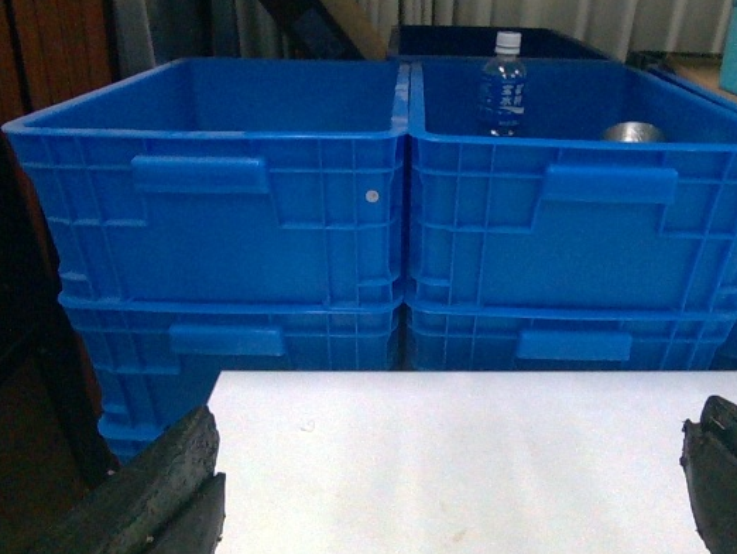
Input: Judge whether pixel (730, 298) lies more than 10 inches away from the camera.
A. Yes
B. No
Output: A
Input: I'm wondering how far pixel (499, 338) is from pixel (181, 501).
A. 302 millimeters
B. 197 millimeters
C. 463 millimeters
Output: C
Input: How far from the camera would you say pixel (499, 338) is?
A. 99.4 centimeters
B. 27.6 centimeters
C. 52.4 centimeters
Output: C
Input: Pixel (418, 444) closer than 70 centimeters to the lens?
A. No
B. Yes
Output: B
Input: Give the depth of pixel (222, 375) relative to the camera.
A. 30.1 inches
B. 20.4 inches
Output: B
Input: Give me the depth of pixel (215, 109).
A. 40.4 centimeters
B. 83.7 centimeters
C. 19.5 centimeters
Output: B
